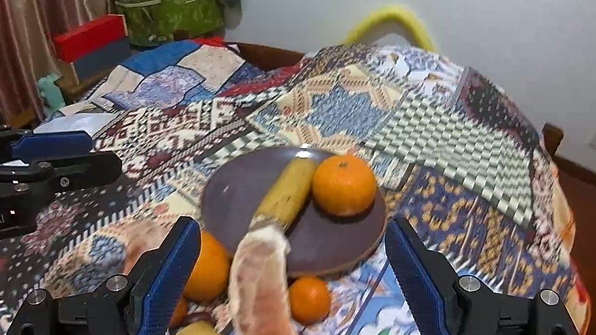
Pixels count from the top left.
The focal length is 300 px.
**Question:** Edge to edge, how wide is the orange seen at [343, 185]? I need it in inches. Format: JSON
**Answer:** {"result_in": 2.7}

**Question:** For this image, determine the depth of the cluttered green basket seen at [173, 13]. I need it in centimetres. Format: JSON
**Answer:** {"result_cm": 135.4}

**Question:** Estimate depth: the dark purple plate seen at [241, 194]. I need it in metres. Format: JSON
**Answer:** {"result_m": 0.323}

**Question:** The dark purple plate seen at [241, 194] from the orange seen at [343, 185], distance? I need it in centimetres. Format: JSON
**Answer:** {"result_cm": 11.1}

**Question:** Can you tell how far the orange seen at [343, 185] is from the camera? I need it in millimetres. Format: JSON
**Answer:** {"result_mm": 287}

